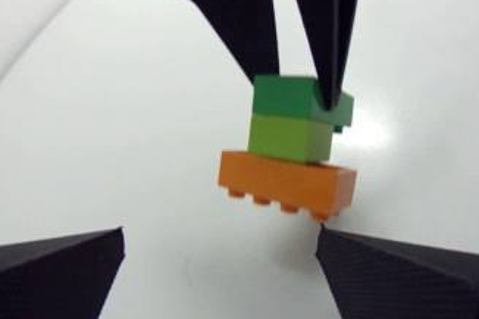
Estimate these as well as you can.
> Is the light green brick near (288, 135) too wide for a 3 centimetres grip? True or false?
false
> Looking from the light green brick near (288, 135) in the image, is the orange brick near (288, 185) up or down?
down
